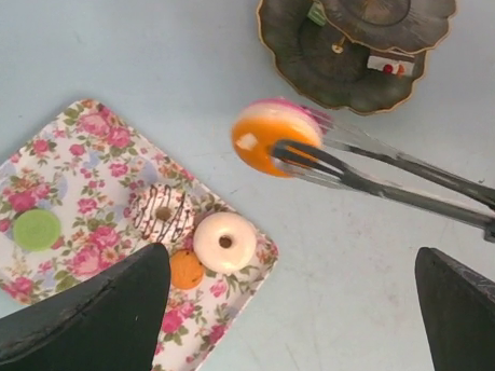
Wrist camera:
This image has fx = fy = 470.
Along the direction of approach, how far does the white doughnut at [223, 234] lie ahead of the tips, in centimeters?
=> ~22.0 centimeters.
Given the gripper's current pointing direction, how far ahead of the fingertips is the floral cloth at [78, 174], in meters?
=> ~0.271 meters.
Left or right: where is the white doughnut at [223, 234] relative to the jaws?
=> Left.
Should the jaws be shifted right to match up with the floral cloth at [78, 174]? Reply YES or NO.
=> NO.
